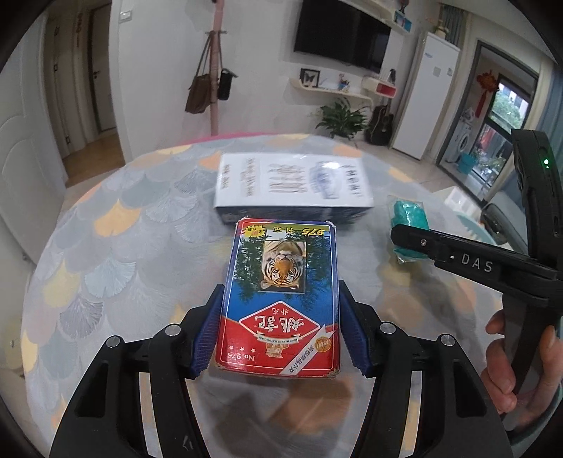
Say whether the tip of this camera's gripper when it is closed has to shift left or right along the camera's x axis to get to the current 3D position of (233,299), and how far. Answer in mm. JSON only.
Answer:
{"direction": "left", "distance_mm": 24}

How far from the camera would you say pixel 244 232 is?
0.127 meters

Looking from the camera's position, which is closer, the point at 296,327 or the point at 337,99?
the point at 296,327

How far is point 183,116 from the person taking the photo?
4.227 ft

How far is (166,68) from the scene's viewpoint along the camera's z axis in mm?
968

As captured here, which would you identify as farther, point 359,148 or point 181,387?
point 359,148

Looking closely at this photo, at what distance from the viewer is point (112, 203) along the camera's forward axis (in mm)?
188

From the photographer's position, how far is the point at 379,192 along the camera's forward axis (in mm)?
259

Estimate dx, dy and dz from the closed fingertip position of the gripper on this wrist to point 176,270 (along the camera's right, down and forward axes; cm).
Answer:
(-8.3, -0.6, 2.6)

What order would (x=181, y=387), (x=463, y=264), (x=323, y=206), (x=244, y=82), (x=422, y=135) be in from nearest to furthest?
(x=181, y=387) < (x=463, y=264) < (x=323, y=206) < (x=244, y=82) < (x=422, y=135)

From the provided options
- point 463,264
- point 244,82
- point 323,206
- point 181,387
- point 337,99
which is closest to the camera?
point 181,387

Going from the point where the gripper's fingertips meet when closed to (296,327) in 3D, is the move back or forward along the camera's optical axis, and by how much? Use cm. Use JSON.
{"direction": "back", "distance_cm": 3.4}

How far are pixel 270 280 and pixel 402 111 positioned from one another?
2840 millimetres

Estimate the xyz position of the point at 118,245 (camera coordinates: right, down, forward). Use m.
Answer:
(-0.152, 0.011, 0.159)

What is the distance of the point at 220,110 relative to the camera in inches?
55.46

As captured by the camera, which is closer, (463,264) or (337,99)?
(463,264)

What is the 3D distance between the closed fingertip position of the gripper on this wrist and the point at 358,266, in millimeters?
86

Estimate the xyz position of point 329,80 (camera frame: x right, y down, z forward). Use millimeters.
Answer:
(429, -1388, 1584)

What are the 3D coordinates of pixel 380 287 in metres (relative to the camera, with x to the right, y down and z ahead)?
(0.086, 0.047, 0.172)

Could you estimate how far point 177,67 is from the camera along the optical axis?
1.003 meters

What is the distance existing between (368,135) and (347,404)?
2.690 m

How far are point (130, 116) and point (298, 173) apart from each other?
1.592 meters

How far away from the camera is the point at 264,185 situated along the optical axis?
16.6cm

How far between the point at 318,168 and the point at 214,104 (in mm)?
1319

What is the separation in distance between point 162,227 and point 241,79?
1595 millimetres

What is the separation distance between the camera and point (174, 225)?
0.185 meters

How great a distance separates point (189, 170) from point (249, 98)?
5.075 ft
